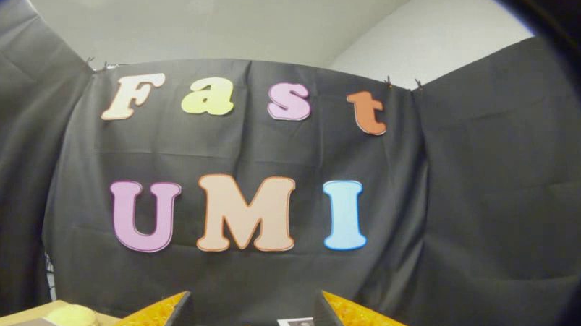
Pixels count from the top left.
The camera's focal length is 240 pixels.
In this image, the depth of pixel (354, 77) is roughly 126.4 centimeters.
From where the picture was taken, pixel (247, 48) is about 223.2 centimeters away.
Comparing how far pixel (221, 314) and pixel (307, 159) are from the camera, the nearer is pixel (221, 314).
In camera coordinates, pixel (395, 155) has a depth of 109.3 centimeters.
